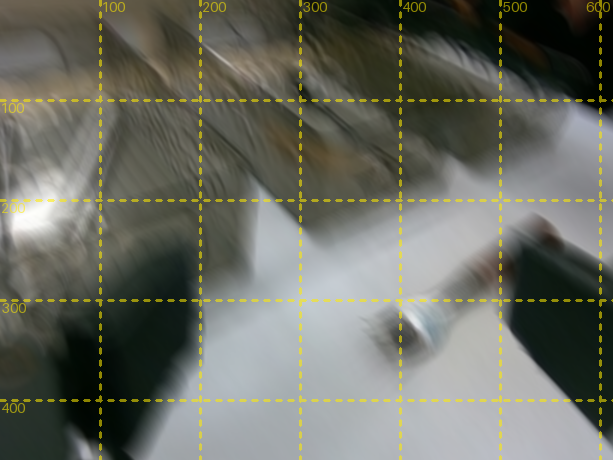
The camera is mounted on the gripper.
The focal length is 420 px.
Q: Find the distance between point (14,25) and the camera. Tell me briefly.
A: Looks like 325 mm.
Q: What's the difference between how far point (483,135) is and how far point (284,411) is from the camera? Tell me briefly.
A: By about 163 mm.
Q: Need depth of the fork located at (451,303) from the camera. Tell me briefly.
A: It's about 262 mm away.
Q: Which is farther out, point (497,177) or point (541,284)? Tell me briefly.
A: Point (497,177), I'd say.
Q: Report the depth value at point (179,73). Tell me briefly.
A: The camera is 385 mm from point (179,73).
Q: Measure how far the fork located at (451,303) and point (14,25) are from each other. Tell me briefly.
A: 382 mm
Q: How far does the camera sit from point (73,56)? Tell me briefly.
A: It's about 362 mm away.
